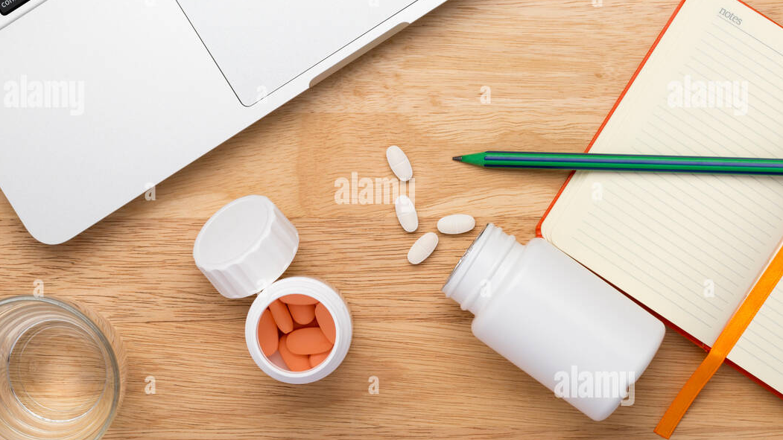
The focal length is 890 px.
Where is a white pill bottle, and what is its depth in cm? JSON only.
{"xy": [555, 319], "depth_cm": 36.2}
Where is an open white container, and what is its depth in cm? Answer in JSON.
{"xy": [259, 270], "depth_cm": 37.0}
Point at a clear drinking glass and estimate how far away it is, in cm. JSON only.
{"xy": [36, 382], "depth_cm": 40.0}
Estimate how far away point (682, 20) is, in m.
0.39
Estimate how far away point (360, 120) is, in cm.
40.0
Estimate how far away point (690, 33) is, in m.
0.39
